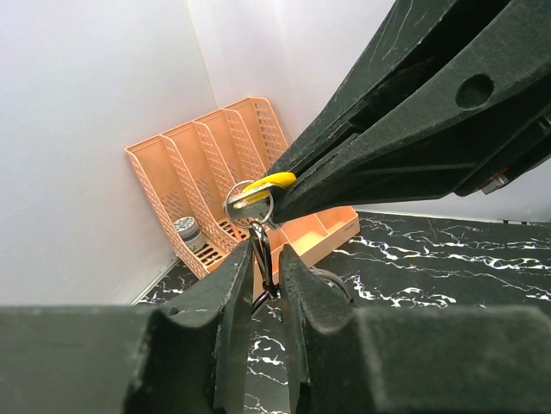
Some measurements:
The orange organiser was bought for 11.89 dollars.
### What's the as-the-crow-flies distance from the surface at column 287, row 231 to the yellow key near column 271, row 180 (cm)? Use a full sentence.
The distance from the surface at column 287, row 231 to the yellow key near column 271, row 180 is 55.6 centimeters.

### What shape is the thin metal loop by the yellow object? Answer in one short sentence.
The thin metal loop is round.

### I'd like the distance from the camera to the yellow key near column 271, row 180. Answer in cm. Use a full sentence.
The yellow key near column 271, row 180 is at a depth of 12.6 centimeters.

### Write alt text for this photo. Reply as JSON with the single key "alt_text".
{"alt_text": "Black gripper parts holding a metal ring with a yellow piece, in front of an orange divided organiser on a black marbled surface"}

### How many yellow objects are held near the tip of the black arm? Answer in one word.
One

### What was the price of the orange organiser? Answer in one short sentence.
The orange organiser cost 11.89 dollars.

